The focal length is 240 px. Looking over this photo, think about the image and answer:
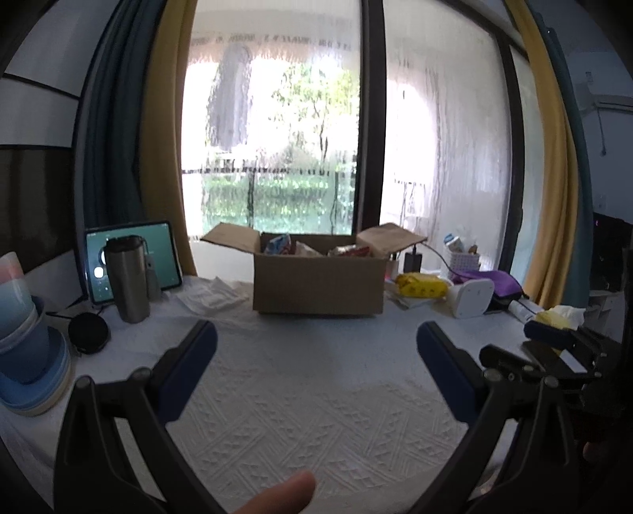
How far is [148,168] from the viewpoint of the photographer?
46.9 centimetres

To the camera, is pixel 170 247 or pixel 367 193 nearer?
pixel 170 247

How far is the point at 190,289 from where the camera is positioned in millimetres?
531

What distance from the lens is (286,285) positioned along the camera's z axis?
0.449 metres

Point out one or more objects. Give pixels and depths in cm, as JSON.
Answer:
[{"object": "white textured tablecloth", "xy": [317, 380], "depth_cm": 31.6}, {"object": "red packet", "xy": [350, 250], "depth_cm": 58.5}, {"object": "blue-white bag", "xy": [278, 242], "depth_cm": 58.9}, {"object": "open brown cardboard box", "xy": [319, 283], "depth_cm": 45.7}]

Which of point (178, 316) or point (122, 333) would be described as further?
point (178, 316)

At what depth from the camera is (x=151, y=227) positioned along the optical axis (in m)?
0.494

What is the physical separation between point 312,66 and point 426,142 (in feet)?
1.517

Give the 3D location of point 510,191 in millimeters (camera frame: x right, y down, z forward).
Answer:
(946, -311, 857)

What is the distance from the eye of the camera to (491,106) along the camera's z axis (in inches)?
27.98

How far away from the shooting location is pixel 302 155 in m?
0.708

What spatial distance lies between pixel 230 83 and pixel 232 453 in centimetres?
87.1

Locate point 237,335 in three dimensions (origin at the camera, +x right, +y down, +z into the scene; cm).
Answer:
(-13.6, 14.2, 39.9)

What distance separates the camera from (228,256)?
76.1 cm

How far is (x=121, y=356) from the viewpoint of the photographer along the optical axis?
27.4 cm

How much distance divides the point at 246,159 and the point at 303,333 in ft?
1.768

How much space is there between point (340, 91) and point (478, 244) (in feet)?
2.783

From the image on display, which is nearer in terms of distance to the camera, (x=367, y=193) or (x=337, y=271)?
(x=337, y=271)
